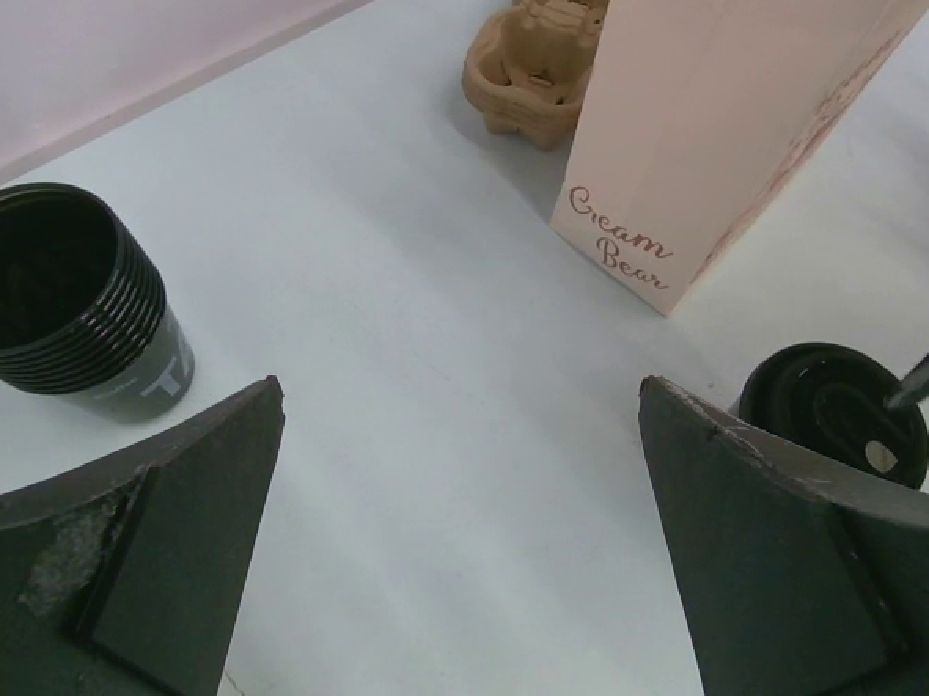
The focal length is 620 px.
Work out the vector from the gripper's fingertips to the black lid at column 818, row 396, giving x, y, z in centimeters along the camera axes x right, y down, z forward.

(17.2, 1.8, 14.5)

